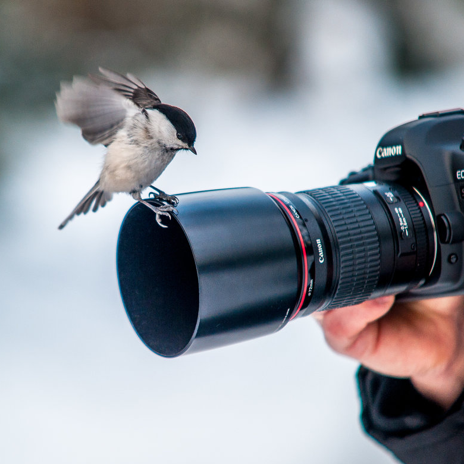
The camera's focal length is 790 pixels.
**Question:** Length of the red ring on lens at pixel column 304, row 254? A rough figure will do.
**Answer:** 76 millimetres

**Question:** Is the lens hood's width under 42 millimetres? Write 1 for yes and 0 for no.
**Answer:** 0

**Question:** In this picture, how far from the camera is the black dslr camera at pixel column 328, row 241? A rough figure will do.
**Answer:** 531 millimetres

